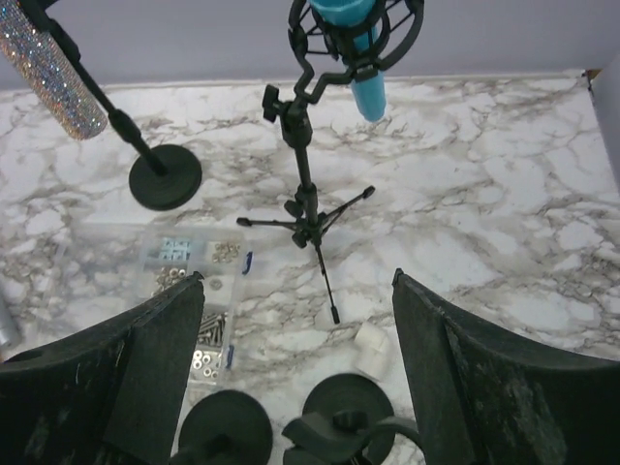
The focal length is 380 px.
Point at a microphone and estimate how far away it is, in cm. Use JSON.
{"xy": [33, 52], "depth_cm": 30.0}
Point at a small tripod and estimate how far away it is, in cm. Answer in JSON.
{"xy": [311, 225], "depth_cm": 46.1}
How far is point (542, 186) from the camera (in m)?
0.54
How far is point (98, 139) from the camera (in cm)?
61.7
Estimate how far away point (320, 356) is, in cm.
47.7
